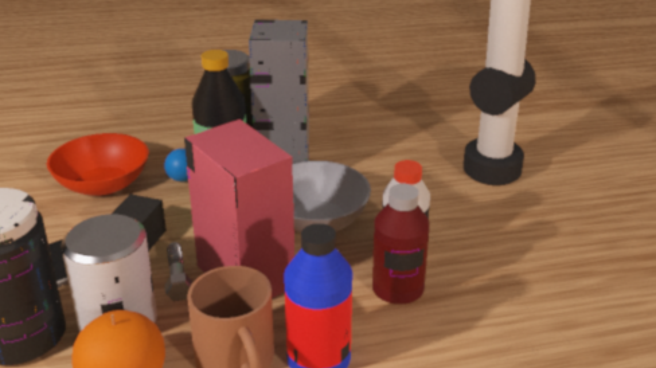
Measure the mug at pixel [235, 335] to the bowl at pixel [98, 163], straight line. 17.2 inches
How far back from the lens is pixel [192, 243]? 35.7 inches
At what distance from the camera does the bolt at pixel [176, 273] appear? 32.8 inches
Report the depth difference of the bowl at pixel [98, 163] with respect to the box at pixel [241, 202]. 11.8 inches
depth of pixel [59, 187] 39.6 inches
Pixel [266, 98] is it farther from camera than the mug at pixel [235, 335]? yes
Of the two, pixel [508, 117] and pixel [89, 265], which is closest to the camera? pixel [89, 265]
